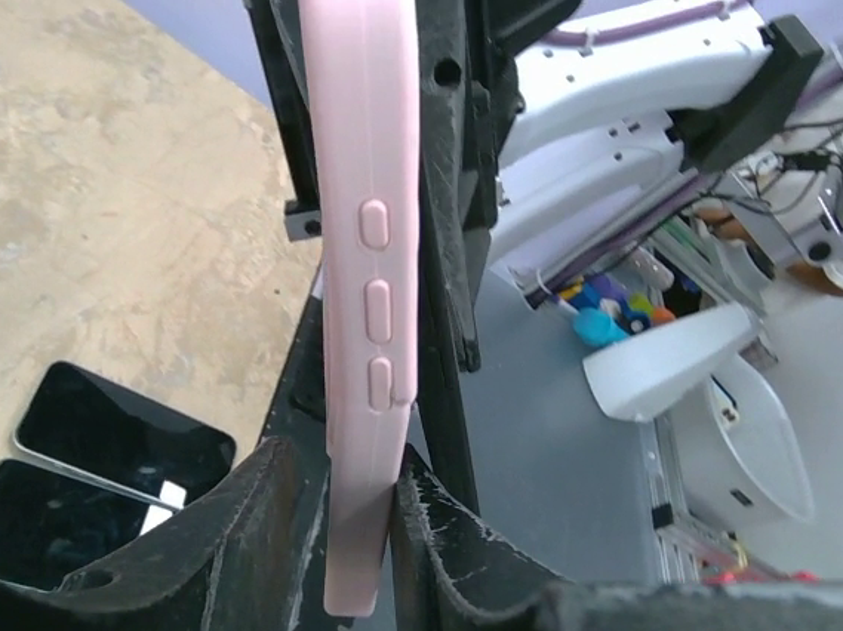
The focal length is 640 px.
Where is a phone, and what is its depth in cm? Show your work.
Pixel: (94, 428)
Opposite edges: (108, 481), (145, 397)
Size in the image = sqrt((145 - 108)^2 + (481 - 397)^2) = 92 px
Physical size: about 6.6 cm
Distance from the camera = focal length * physical size / size in the image = 640 * 6.6 / 92 = 45.9 cm
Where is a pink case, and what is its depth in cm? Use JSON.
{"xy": [360, 48], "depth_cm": 7.7}
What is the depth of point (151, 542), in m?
0.09
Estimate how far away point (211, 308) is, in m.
0.55
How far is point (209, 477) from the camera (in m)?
0.46
